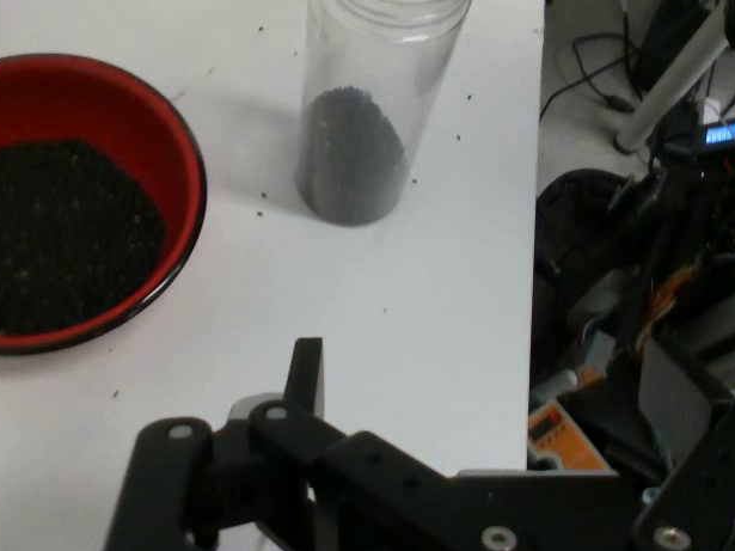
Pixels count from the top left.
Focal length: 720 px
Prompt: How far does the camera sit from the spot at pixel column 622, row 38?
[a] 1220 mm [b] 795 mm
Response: a

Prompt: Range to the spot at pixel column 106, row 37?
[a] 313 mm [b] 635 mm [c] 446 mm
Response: c

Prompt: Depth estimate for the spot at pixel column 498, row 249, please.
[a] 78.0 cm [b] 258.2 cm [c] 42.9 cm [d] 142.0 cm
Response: c

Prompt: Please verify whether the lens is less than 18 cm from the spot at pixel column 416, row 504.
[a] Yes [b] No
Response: a

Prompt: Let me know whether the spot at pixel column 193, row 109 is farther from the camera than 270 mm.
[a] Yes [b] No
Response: a

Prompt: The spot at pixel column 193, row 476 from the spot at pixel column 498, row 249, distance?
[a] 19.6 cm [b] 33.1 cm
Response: b

